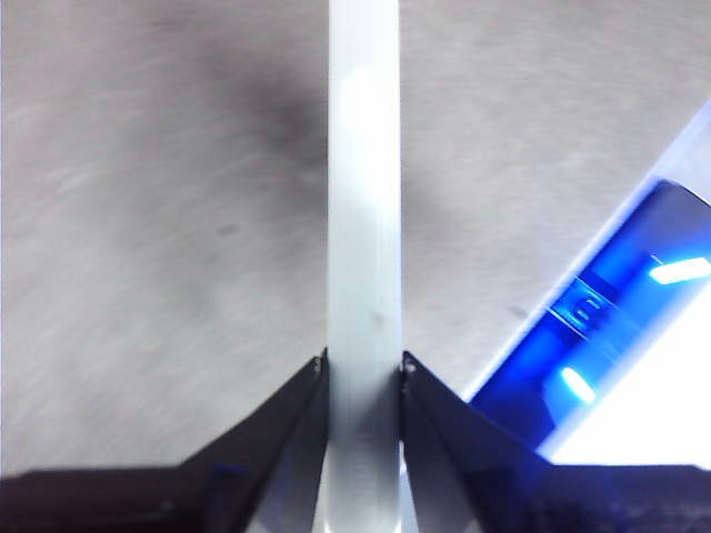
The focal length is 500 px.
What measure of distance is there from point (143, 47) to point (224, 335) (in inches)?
6.49

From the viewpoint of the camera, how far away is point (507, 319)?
0.251m

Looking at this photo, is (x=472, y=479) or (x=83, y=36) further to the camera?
(x=83, y=36)

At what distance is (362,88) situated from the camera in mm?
120

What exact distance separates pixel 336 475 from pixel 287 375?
0.157m

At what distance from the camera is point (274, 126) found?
0.878 feet

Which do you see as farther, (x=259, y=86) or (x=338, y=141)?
(x=259, y=86)

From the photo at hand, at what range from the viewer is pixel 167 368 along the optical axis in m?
0.276

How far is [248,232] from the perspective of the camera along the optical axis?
10.63 inches

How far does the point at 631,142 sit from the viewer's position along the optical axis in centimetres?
24.3

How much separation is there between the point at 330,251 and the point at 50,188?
0.796 ft

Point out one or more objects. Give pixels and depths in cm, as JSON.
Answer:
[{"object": "cup brush", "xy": [364, 222], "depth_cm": 11.7}]

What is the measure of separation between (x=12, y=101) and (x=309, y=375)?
0.941ft

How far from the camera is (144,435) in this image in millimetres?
278

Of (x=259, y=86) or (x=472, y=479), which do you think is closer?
(x=472, y=479)

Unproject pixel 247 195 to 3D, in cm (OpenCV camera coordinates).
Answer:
(-6.2, -3.8, 27.0)

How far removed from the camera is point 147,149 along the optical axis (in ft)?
0.915

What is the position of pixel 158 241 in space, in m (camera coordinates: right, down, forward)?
(-0.113, -0.014, 0.278)
